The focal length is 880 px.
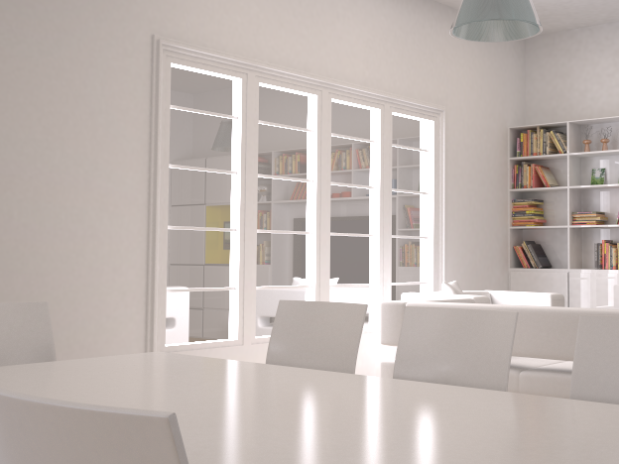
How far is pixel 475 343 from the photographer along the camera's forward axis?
10.1 feet

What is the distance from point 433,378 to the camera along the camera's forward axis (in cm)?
314

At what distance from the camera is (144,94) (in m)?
5.61

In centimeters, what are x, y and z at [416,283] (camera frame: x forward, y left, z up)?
(783, -95, -46)

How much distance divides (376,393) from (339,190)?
183 inches

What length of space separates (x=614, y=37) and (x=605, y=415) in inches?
288

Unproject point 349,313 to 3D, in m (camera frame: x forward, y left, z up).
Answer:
(3.49, -0.16, -0.32)

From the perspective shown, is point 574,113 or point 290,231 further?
point 574,113

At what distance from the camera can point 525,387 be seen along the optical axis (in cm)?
460

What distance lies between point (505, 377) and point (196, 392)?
1053mm

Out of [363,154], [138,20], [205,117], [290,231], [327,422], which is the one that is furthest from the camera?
[363,154]

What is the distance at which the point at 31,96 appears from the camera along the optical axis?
5038mm

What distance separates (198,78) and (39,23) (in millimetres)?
1230

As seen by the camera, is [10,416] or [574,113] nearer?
[10,416]

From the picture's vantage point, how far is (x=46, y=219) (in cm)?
510

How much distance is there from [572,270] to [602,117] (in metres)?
1.59

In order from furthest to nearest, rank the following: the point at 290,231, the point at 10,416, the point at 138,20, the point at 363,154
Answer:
the point at 363,154, the point at 290,231, the point at 138,20, the point at 10,416

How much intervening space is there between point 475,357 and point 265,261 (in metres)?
3.53

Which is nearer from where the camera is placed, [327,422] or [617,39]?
[327,422]

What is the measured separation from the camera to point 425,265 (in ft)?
26.1

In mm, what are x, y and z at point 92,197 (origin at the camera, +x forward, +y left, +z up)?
(5330, 1292, 206)

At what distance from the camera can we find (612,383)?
8.86 feet

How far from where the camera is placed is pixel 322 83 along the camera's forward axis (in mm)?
6847
